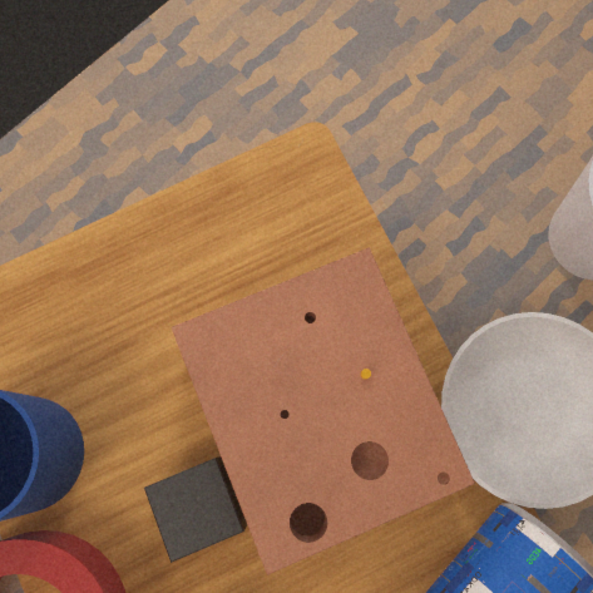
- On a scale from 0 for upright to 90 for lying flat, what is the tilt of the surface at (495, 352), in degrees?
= 52
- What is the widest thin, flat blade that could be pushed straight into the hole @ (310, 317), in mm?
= 7
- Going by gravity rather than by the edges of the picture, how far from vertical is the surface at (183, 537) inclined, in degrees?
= 90
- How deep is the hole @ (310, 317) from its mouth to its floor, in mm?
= 13
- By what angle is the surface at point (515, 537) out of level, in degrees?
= 46
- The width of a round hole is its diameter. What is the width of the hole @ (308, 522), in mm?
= 21
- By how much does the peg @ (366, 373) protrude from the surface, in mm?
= 7
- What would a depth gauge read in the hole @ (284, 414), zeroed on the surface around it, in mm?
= 8
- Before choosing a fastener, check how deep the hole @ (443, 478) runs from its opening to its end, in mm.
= 4
